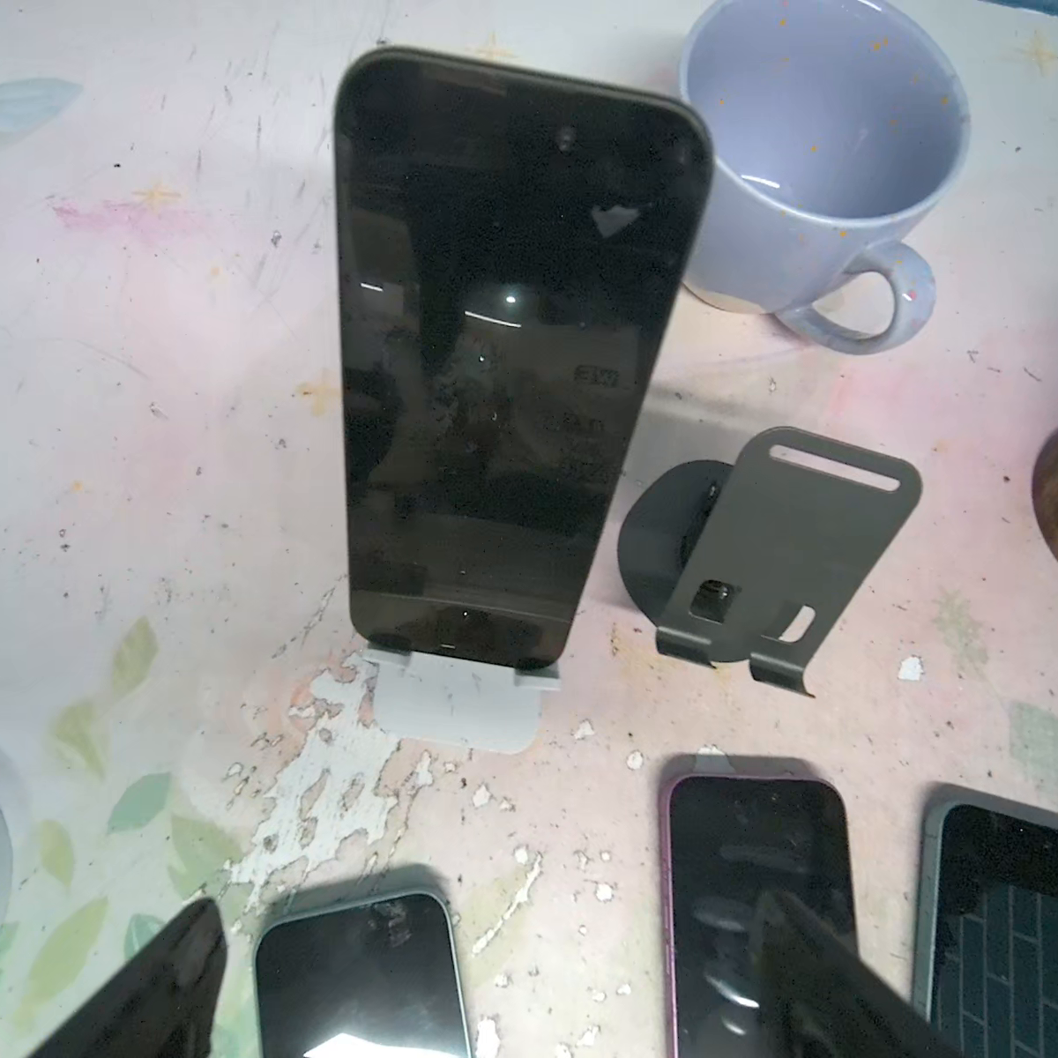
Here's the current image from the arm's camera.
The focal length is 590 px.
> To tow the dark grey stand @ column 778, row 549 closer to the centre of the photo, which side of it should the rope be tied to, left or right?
Left
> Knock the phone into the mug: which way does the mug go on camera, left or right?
Right
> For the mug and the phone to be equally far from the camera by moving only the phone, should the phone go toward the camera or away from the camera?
Away from the camera
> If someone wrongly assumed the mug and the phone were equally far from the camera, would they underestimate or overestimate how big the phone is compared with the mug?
Overestimate
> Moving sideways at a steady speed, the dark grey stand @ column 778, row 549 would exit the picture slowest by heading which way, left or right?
Left
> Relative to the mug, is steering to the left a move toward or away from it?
Away from
